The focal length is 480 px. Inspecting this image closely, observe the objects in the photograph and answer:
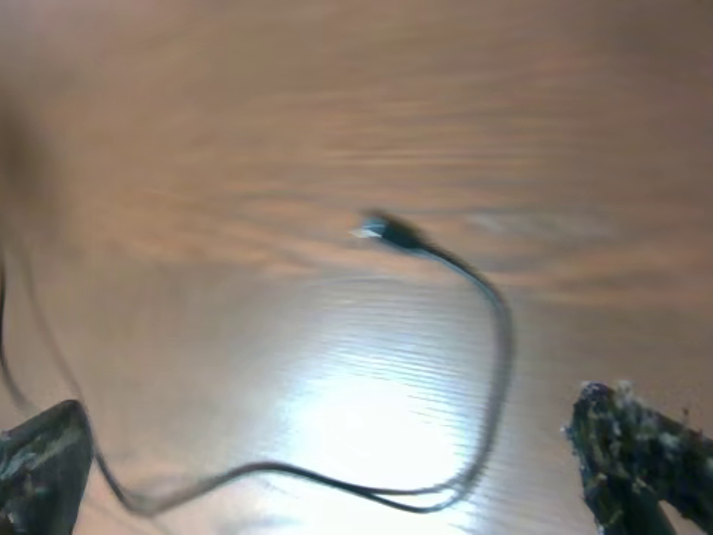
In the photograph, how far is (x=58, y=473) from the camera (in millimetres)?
81

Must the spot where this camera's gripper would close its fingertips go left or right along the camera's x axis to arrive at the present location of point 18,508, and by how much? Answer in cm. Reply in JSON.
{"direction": "left", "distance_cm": 4.7}

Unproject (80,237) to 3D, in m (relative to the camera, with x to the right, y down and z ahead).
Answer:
(-0.249, -0.027, 0.415)

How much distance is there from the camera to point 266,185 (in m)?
0.351

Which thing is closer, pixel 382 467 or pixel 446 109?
pixel 446 109

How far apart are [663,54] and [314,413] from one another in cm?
30.9

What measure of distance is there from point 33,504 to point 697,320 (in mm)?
312

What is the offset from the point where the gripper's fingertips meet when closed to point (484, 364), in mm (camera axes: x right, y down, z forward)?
(89, 28, 220)

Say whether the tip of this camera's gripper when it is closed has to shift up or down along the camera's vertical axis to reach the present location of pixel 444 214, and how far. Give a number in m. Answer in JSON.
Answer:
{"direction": "up", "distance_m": 0.068}

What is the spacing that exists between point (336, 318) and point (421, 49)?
0.187 meters

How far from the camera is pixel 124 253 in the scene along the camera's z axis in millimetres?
401

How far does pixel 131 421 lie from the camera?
416 mm

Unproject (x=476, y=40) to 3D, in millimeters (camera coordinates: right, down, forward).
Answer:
(72, -138, 298)

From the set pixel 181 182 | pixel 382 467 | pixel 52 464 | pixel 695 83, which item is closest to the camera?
pixel 52 464

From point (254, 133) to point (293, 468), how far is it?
25.6 cm

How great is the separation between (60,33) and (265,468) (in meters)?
0.412

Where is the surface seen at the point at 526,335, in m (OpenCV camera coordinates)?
(0.104, 0.042, 0.305)

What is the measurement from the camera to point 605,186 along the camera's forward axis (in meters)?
0.284

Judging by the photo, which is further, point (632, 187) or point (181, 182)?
point (181, 182)

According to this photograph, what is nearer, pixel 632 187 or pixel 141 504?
pixel 632 187

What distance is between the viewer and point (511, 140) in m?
0.297

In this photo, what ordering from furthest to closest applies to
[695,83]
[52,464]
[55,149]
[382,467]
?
[55,149], [382,467], [695,83], [52,464]

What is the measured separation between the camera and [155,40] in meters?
0.370

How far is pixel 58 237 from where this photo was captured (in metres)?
0.424

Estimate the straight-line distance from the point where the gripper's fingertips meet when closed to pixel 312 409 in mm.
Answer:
273

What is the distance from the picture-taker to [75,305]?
42.5 cm

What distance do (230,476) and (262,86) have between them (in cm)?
30.7
